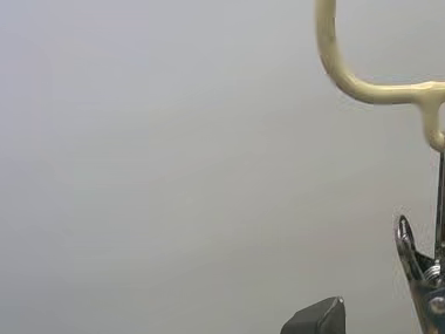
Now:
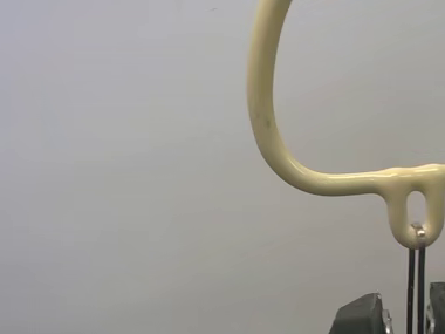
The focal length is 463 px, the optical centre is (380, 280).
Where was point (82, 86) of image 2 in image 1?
[111, 45]
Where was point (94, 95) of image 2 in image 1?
[123, 55]
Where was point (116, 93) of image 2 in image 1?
[144, 52]
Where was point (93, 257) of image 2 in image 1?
[123, 215]
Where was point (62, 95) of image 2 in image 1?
[92, 55]
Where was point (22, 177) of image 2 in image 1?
[56, 136]
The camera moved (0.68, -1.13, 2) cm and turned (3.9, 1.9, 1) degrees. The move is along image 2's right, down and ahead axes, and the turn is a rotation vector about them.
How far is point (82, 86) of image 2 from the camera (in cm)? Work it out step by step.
In image 1: (111, 45)
Lens distortion: too large to triangulate
Estimated depth ≈ 63.6 cm
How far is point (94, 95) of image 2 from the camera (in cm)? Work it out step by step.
In image 1: (123, 55)
Lens distortion: too large to triangulate
Estimated depth ≈ 64.4 cm
